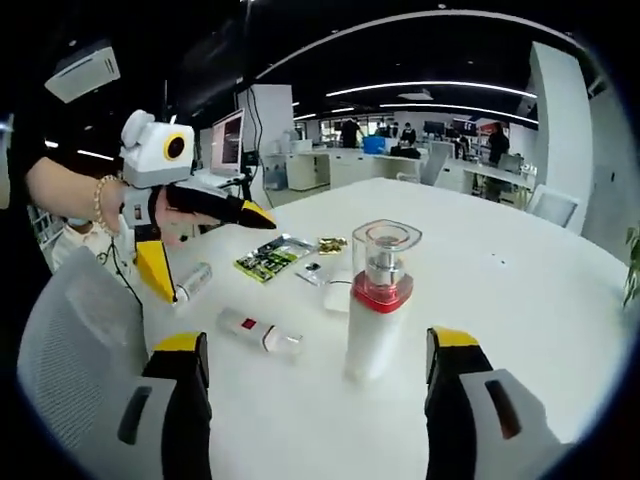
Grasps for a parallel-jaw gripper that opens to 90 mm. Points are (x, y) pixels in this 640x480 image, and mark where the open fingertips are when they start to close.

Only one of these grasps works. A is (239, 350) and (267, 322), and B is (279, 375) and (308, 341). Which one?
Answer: A

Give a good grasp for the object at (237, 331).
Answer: [[232, 347], [253, 316]]

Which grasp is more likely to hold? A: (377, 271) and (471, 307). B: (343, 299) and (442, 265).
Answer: B

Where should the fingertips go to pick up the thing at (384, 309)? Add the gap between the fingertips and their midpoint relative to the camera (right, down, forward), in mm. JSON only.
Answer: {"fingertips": [[331, 255], [432, 293]], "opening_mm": 81, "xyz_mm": [41, 22, 139]}

